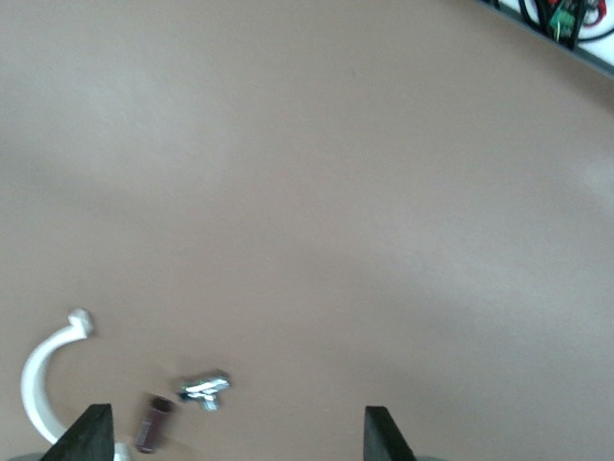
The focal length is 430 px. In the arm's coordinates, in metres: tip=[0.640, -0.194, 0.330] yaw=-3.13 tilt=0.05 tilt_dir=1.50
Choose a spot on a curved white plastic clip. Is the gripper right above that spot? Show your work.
Curved white plastic clip: pixel (33, 385)
Going straight down, the gripper lands at: (257, 283)
Error right in the image: about -0.267 m
Error up in the image: about -0.116 m
Image right, in the arm's axes = (cos(yaw), sin(yaw)) = (cos(-3.13), sin(-3.13)) = (-1.000, -0.012)
Image up, in the arm's axes = (-sin(yaw), cos(yaw)) = (0.012, -1.000)
Move = error right * image right + error up * image up = -0.267 * (-1.000, -0.012) + (-0.116) * (0.012, -1.000) = (0.266, 0.119) m
New position = tip + move = (0.640, -0.194) + (0.266, 0.119) = (0.906, -0.075) m
Length of the move = sqrt(0.266^2 + 0.119^2) = 0.291 m
Lined up (within 0.02 m)? 0.291 >= 0.02, so no
